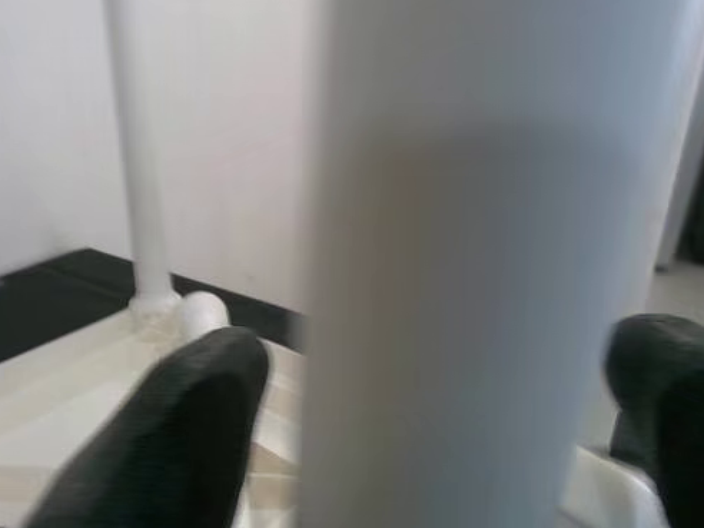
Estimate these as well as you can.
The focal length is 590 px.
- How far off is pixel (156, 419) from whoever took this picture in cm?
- 6.9 cm
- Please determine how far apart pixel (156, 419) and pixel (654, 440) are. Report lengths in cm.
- 6.6 cm
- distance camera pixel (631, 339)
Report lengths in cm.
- 8.7 cm
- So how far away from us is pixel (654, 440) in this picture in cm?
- 7.8 cm
